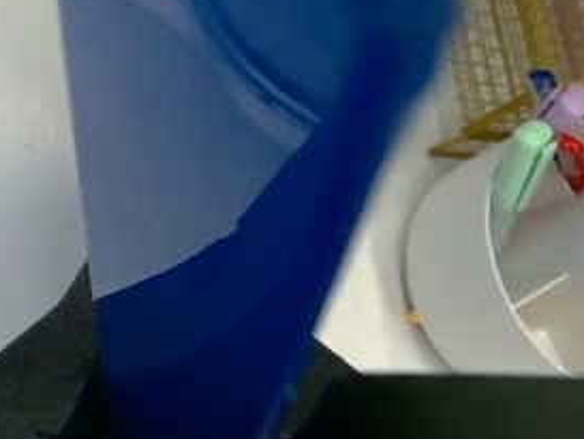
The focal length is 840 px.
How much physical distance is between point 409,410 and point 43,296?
40.3 centimetres

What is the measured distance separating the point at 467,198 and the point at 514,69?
0.179 metres

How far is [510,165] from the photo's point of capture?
1.401 feet

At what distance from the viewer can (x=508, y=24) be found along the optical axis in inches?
24.05

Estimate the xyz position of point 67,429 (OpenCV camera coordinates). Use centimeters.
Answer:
(-1.9, 1.7, 6.9)

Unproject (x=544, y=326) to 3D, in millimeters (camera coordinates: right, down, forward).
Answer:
(129, 54, 467)

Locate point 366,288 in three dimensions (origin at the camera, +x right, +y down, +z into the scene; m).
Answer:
(0.041, 0.038, 0.505)

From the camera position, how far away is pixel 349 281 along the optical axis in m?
0.501

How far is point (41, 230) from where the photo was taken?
424 mm

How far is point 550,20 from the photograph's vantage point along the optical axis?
61.9 cm

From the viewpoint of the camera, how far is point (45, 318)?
0.337 feet

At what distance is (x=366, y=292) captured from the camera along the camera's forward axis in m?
0.504

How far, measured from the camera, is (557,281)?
44.6 cm

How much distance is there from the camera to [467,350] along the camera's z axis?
1.554 ft
